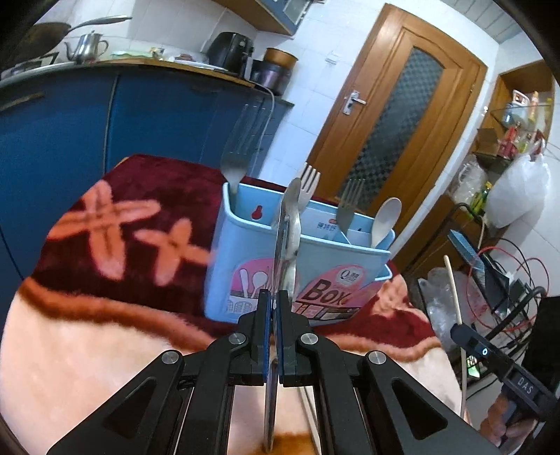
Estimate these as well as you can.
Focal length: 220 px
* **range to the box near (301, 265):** 15.5 cm
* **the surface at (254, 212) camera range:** 19.1 cm
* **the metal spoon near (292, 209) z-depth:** 12.4 cm
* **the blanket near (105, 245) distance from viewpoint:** 18.2 cm
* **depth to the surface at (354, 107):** 110.2 cm
